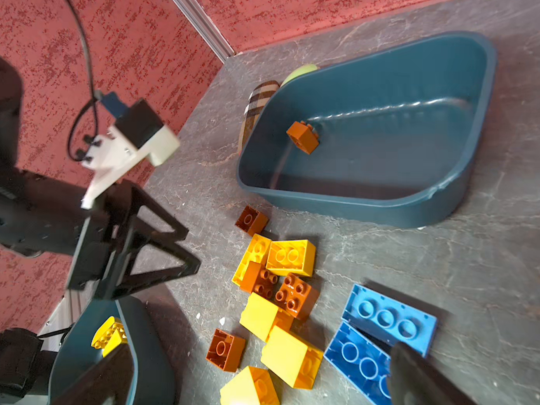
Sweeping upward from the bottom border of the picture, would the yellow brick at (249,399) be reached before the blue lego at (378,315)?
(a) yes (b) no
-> (a) yes
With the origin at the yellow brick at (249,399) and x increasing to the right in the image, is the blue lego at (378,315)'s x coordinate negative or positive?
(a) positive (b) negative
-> (a) positive
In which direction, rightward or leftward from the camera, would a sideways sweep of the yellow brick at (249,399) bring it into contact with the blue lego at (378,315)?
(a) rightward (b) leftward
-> (a) rightward
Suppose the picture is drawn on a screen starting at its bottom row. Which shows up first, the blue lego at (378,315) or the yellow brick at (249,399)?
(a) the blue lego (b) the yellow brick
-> (b) the yellow brick
